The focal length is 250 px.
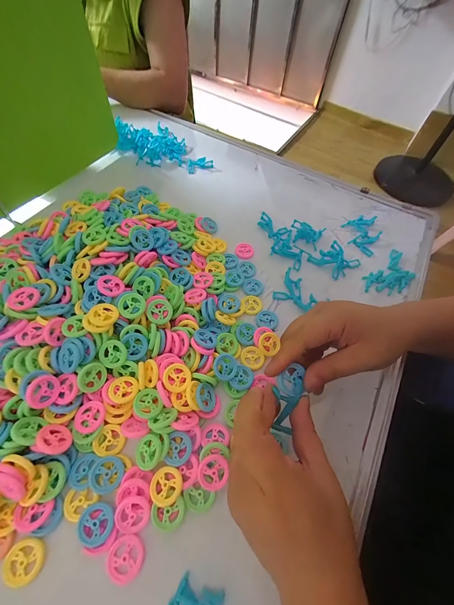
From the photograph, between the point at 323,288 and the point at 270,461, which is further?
the point at 323,288

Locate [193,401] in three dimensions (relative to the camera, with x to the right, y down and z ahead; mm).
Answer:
(-34, 102, 257)

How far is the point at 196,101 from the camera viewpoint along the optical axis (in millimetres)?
2188

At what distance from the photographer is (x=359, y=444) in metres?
0.278

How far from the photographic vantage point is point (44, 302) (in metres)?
0.291

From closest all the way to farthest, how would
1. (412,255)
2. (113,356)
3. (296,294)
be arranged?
(113,356), (296,294), (412,255)

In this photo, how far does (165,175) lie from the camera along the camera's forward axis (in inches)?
20.60

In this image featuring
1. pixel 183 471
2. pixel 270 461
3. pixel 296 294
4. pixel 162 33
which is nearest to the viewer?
pixel 270 461

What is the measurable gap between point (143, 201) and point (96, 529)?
41.9 centimetres

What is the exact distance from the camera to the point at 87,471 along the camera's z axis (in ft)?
0.779

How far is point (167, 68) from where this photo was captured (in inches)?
24.77

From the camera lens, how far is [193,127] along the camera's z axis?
2.044ft

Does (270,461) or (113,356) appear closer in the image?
(270,461)

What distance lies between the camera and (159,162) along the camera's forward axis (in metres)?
0.525

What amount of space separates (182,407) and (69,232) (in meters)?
0.282

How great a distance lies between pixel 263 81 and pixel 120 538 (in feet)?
7.962

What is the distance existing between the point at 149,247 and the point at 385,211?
44.7 centimetres

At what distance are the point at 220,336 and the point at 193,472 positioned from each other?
142 mm

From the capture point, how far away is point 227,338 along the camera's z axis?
1.031ft

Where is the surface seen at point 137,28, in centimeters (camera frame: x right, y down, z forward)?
(-20.8, -63.5, 58.1)

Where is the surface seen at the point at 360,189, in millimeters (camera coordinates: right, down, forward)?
(271, -229, 509)

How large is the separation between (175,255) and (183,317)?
98 mm

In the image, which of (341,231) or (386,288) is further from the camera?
(341,231)
